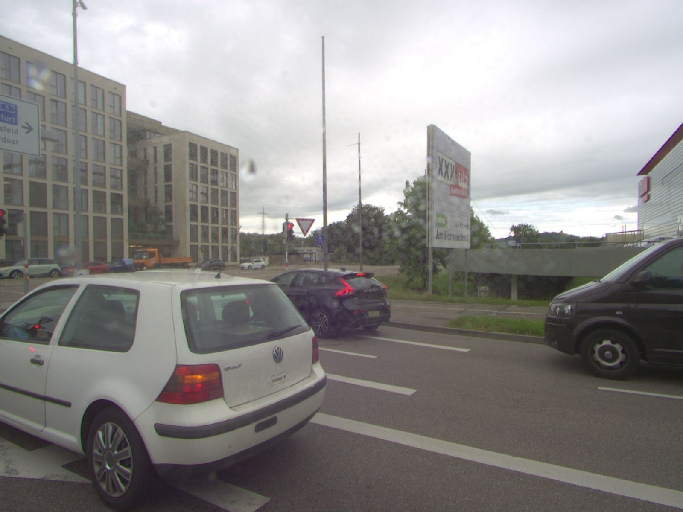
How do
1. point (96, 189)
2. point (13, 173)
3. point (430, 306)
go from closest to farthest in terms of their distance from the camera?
point (430, 306), point (13, 173), point (96, 189)

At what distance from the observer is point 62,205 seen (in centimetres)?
5367

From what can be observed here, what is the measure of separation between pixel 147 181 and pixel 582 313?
3282 inches

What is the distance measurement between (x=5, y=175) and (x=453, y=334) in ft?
189

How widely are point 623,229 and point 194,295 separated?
69784 millimetres

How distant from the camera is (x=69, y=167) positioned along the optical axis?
5433 cm

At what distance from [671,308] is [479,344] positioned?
11.0 ft

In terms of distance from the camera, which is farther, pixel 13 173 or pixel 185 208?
pixel 185 208

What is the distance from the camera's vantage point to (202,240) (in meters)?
76.0

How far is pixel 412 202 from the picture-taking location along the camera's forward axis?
3056cm

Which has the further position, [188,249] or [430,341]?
[188,249]

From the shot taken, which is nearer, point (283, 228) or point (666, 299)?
point (666, 299)

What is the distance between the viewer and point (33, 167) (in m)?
50.6

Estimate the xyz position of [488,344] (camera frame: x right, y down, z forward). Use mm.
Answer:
(2861, 1681, 8327)

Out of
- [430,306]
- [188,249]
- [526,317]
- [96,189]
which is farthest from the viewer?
[188,249]

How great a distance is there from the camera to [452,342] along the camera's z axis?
8.57m

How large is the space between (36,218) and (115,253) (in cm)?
1158

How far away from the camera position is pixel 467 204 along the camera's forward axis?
1892cm

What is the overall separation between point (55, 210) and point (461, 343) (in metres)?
59.4

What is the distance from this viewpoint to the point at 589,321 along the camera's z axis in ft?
19.9

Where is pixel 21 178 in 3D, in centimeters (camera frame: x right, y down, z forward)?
(-3860, -894, 4893)

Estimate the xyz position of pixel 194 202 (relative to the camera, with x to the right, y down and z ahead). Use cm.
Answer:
(-2652, -915, 7417)

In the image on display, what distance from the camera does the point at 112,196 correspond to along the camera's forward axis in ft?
197
